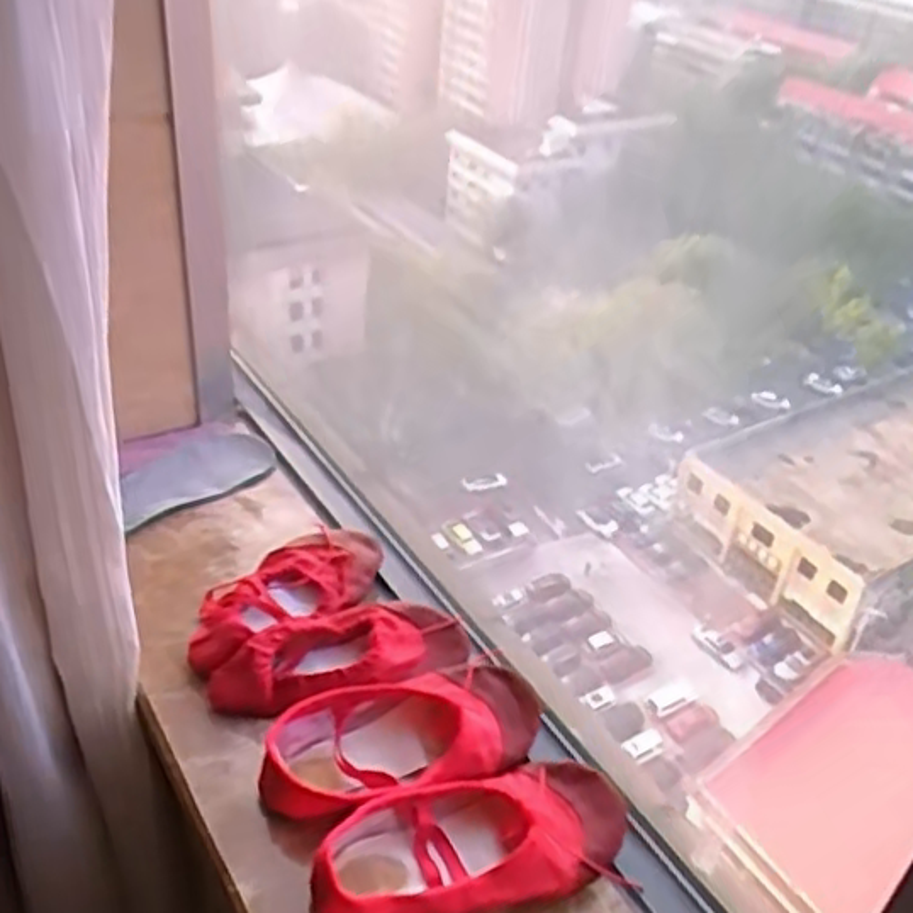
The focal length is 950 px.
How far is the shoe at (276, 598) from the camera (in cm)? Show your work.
Opposite edges: (187, 650), (381, 552)
Physical span across the view ~ 15.9 cm
Span in the image = sqrt((381 - 187)**2 + (650 - 552)**2) = 217 px
Depth = focal length * physical span / span in the image = 950 * 15.9 / 217 = 69.6 cm
